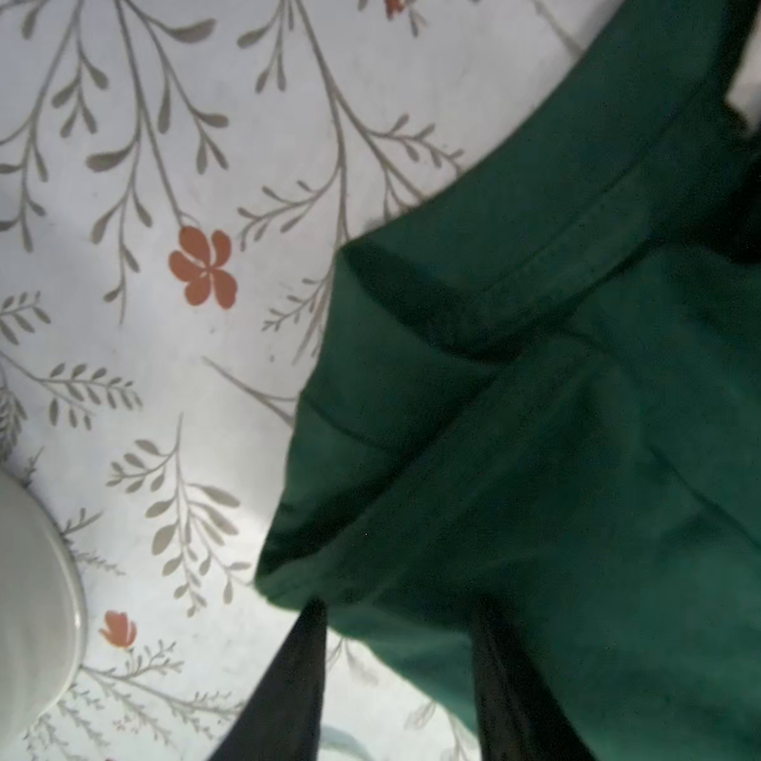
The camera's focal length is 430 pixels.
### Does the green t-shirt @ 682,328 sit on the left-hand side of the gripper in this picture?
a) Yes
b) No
b

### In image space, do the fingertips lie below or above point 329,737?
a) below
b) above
b

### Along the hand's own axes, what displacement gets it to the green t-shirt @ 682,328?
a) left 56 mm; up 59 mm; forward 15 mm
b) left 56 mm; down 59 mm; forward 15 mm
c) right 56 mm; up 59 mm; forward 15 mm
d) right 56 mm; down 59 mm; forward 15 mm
c

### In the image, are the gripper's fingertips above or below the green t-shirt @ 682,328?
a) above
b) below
b

